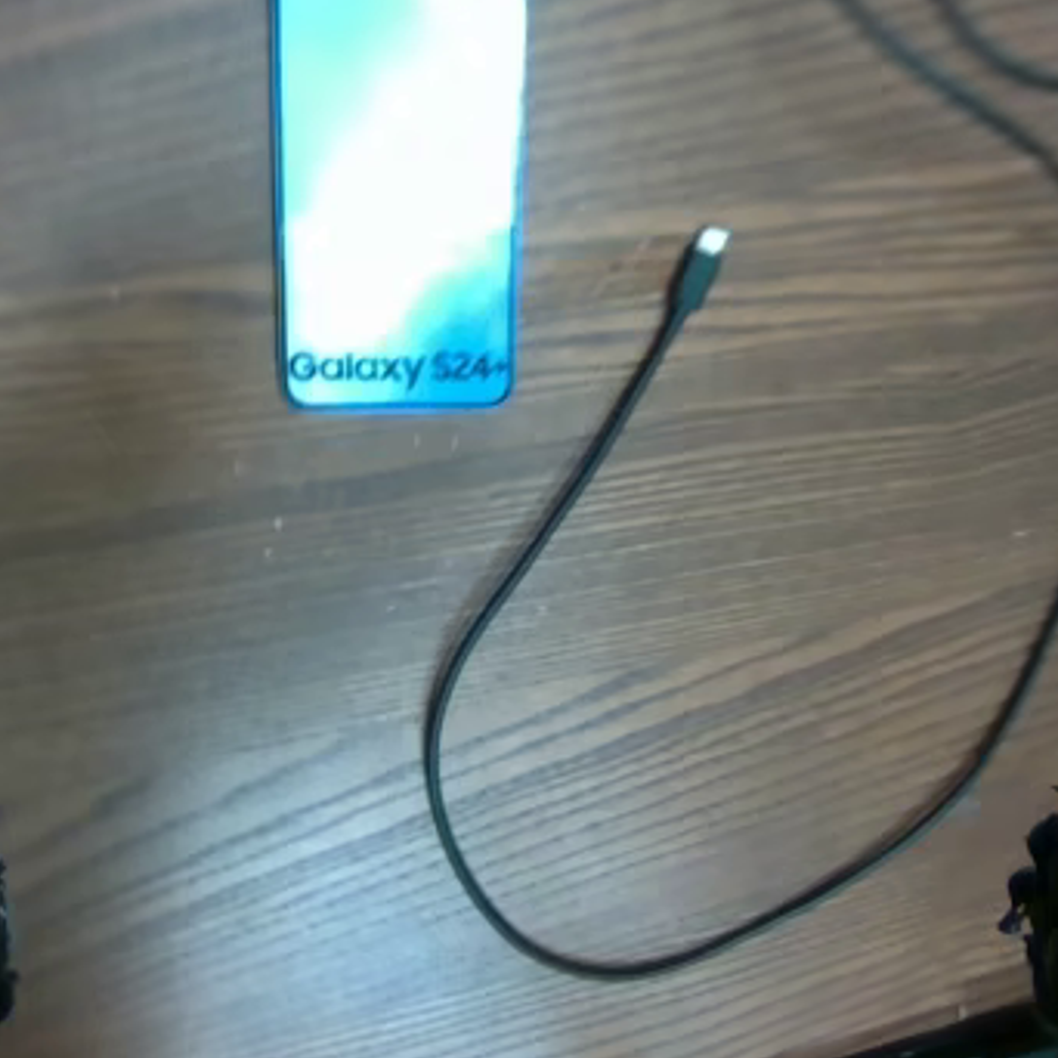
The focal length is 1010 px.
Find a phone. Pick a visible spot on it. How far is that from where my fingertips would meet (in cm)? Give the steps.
Where the fingertips would meet: at (479, 877), depth ≈ 9.5 cm
Phone: at (400, 35), depth ≈ 30.0 cm
Ahead = object depth - fingertip depth = 30.0 - 9.5 = 20.5 cm
Right of the fingertips ≈ -2.6 cm
Down from the fingertips ≈ -17.9 cm
Straight-line distance = sqrt(ahead^2 + right^2 + down^2) = sqrt(20.5^2 + (-2.6)^2 + (-17.9)^2) = 27.3 cm
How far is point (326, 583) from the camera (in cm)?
34.3
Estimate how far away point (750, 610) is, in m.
0.380
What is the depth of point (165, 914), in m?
0.361
